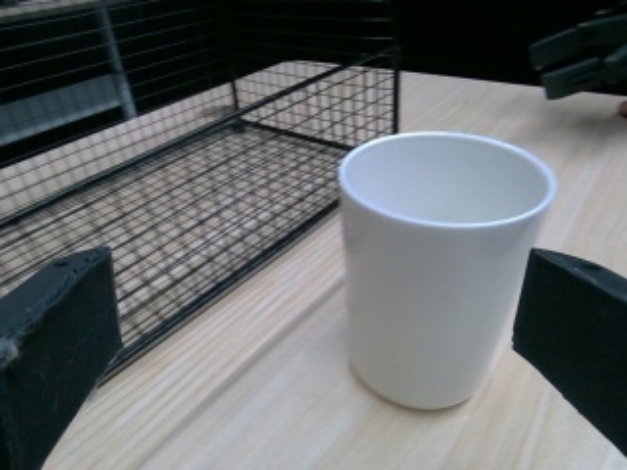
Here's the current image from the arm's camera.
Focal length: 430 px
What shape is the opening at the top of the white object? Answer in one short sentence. The opening is round.
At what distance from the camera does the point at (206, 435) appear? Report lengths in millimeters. 183 mm
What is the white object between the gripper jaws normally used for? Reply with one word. Drinking
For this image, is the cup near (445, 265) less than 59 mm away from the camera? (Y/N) N
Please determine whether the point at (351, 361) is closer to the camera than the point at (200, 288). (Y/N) Y
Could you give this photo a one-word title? Cup
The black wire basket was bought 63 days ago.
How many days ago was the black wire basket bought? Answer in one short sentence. The black wire basket was bought 63 days ago.
